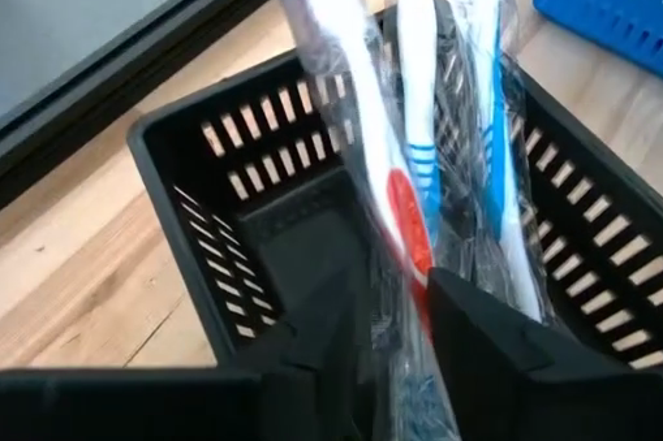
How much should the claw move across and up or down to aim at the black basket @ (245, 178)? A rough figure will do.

left 0.05 m; up 0.02 m

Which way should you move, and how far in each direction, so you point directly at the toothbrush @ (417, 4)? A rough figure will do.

right 0.01 m; up 0.07 m

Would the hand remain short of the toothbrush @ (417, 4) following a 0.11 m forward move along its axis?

no

